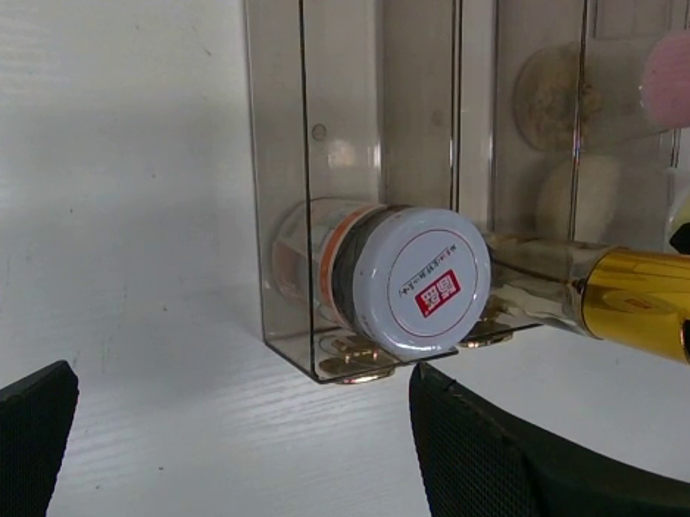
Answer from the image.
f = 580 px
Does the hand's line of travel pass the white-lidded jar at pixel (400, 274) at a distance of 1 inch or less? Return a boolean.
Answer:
false
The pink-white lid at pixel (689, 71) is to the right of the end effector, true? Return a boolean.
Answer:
true
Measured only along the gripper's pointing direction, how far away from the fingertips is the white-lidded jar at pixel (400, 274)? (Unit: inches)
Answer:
2.8
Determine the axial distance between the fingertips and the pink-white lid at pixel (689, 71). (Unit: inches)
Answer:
6.8
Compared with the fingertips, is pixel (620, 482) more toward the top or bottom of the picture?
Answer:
bottom
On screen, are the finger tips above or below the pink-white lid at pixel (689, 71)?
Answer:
below
